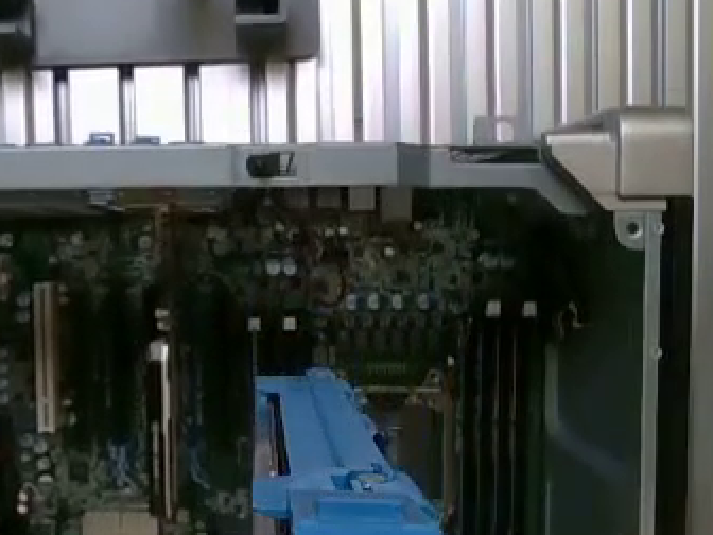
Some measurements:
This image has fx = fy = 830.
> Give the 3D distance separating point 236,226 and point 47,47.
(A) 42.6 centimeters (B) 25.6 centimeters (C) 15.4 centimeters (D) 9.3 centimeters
(C)
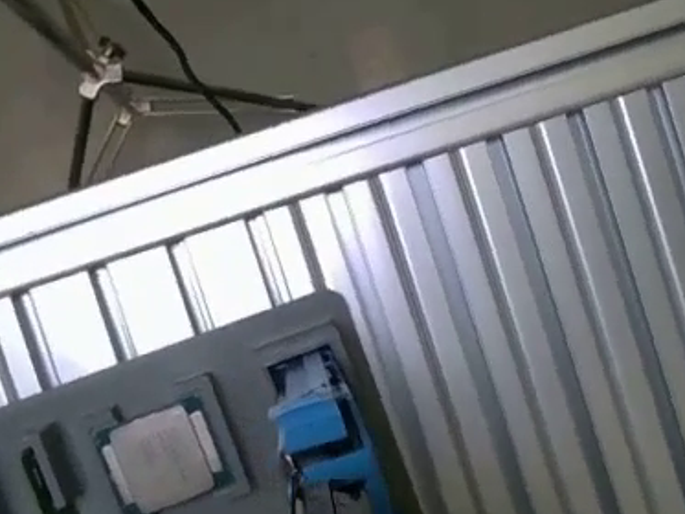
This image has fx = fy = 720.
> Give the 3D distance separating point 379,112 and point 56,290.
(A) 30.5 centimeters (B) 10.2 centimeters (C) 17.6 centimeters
(C)
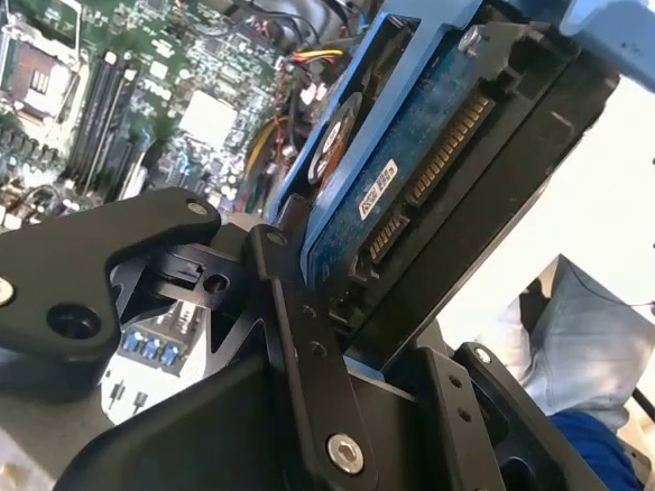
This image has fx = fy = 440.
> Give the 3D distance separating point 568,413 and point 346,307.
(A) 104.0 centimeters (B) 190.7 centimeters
(A)
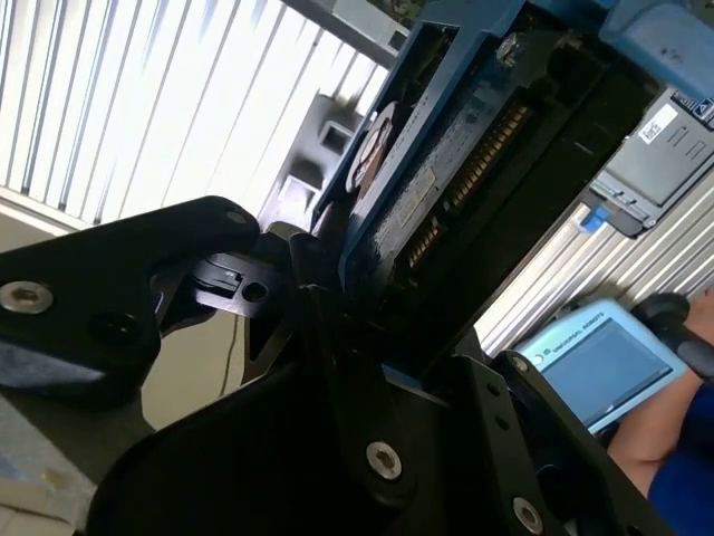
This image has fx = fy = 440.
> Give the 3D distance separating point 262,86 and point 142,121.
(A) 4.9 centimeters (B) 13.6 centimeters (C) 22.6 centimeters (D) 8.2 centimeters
(B)
